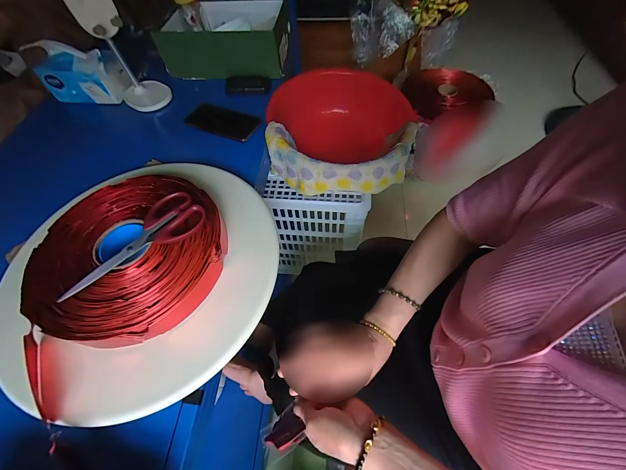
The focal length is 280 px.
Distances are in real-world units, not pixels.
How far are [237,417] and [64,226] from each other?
2.115 feet

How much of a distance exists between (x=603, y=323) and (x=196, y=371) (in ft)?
1.285

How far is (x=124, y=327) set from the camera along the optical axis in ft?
1.090

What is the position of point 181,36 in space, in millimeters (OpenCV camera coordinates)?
(-300, -454, 633)

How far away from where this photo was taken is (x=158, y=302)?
34.9cm

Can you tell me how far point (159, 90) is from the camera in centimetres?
70.7

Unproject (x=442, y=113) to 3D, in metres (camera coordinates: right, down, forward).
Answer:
(0.504, -0.473, 1.077)

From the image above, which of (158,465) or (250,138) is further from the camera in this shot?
(250,138)

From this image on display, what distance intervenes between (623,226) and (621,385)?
97mm

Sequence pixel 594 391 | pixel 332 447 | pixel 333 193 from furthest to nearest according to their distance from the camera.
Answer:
pixel 333 193, pixel 332 447, pixel 594 391

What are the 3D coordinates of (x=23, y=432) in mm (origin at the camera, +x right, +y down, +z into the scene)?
(-355, 242, 339)

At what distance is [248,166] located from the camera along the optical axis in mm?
620

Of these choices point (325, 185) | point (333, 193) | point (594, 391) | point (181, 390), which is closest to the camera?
point (594, 391)

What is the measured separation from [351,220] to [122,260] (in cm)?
46.6

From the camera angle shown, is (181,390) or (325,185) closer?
(181,390)

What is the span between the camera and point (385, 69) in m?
1.202

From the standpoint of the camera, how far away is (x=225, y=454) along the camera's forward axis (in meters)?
0.720

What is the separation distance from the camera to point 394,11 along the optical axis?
43.30 inches

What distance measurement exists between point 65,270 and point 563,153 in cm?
57.2

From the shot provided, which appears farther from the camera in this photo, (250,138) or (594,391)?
(250,138)

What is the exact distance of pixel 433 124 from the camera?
3.613ft

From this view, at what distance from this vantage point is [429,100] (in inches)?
43.02

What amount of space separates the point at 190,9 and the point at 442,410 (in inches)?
41.93
